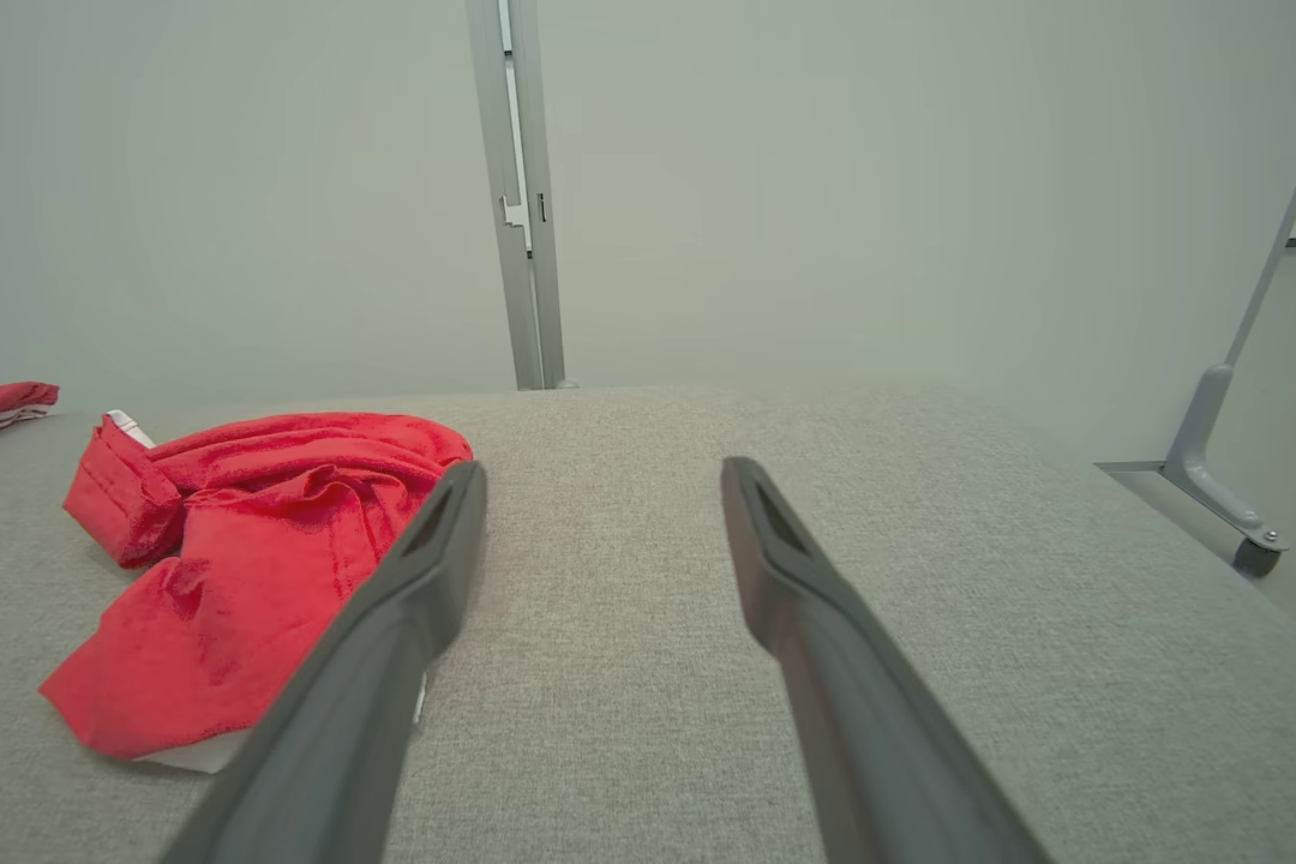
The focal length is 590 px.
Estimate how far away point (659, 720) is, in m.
0.235
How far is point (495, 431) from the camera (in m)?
0.453
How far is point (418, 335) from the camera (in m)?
0.840
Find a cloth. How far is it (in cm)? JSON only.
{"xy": [286, 496], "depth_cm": 29.0}
